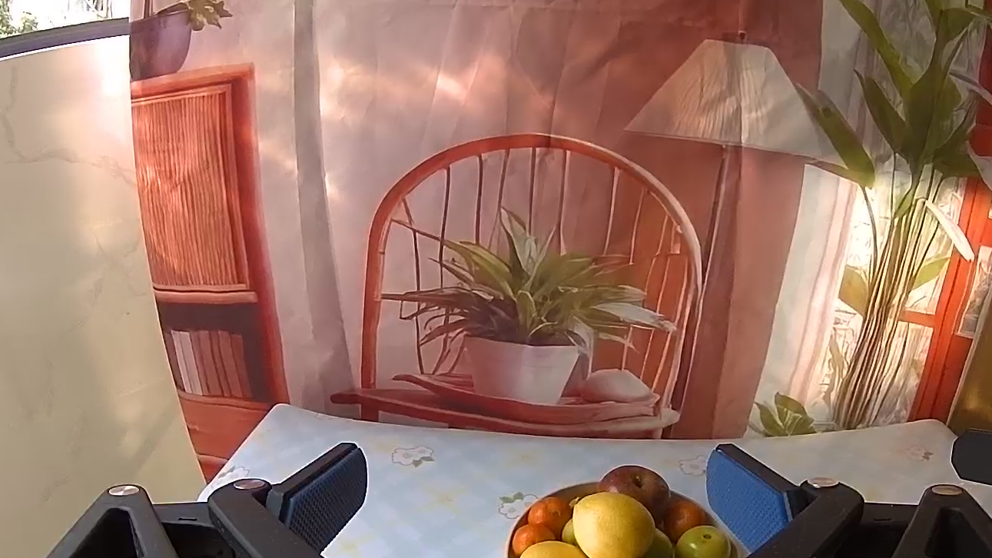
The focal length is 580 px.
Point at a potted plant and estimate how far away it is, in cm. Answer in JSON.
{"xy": [530, 310], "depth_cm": 67.3}
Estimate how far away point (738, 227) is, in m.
0.637
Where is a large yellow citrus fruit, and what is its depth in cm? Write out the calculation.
Location: (612, 525)
Edge pixels: (576, 540), (652, 516)
Span in the image = sqrt((652 - 576)**2 + (540 - 516)**2) = 80 px
True span ~ 5.6 cm
Depth = focal length * true span / span in the image = 580 * 5.6 / 80 = 40.6 cm
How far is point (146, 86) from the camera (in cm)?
54.8
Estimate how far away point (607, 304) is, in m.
0.669
